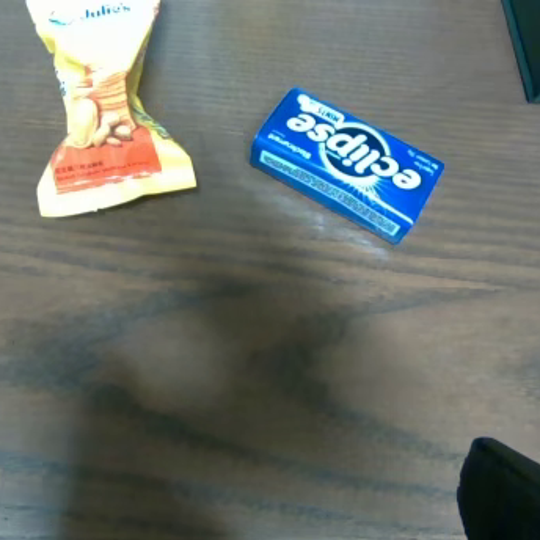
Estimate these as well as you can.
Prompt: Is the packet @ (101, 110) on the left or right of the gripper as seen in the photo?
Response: Going by the photo, left.

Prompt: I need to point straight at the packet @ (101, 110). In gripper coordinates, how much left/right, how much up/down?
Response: Go 5.0 centimeters left and 4.4 centimeters up.

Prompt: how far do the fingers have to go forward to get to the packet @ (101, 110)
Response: The packet @ (101, 110) is 14.9 centimeters ahead.

